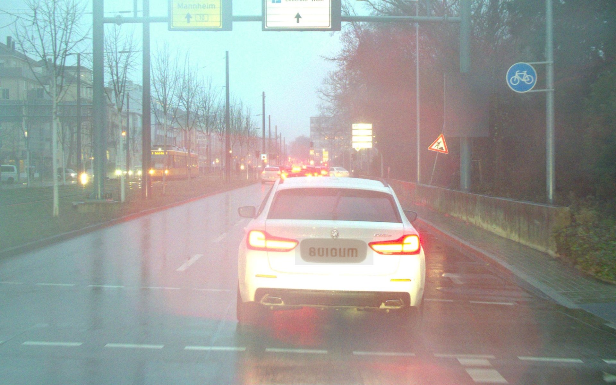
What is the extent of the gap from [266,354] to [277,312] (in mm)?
381

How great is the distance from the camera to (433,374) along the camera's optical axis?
955 centimetres

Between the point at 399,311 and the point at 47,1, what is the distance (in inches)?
970

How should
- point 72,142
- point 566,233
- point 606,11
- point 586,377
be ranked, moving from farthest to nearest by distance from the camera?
point 72,142 > point 606,11 > point 566,233 > point 586,377

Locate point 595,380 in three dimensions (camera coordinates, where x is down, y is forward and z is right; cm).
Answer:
(154, 884, 233)

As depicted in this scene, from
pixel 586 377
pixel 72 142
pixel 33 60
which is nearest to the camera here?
pixel 586 377

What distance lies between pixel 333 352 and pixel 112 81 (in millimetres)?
24251

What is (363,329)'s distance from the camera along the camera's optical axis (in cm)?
965

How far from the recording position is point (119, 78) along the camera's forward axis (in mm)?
32585

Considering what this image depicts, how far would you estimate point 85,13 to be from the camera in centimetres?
2776

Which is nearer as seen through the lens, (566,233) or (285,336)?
(285,336)

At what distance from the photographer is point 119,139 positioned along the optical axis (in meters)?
32.7

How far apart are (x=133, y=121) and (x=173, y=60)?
2159mm

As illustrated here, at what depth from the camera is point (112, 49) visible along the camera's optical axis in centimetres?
3268

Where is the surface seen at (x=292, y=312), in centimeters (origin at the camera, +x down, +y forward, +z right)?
(108, 966, -12)

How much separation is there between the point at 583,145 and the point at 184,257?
581 inches

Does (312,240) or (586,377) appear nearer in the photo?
(586,377)

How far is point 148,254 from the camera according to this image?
9.57 meters

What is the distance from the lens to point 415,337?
9648 mm

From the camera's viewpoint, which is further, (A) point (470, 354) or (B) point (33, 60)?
(B) point (33, 60)

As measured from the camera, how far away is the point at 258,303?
976 cm

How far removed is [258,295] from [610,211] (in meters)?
12.2

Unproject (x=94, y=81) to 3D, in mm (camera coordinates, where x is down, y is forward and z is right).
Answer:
(-3143, 32375, -6227)
